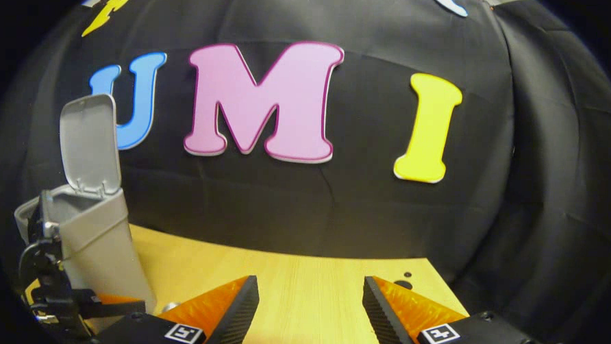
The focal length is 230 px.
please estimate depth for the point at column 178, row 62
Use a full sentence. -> Looking through the camera, the point at column 178, row 62 is about 417 millimetres away.
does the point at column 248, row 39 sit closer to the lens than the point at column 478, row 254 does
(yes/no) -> yes
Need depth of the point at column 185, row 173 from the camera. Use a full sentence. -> Along the camera's viewing axis, the point at column 185, row 173 is 507 millimetres out.
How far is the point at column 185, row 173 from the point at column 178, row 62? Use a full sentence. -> Measured point to point, the point at column 185, row 173 and the point at column 178, row 62 are 333 millimetres apart.
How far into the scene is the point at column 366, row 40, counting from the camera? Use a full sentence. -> Measured from the camera, the point at column 366, row 40 is 426 millimetres away.
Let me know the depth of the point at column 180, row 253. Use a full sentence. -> From the viewpoint of this photo, the point at column 180, row 253 is 500 millimetres away.
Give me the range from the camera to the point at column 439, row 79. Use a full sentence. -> As far as I can tell, the point at column 439, row 79 is 445 millimetres from the camera.
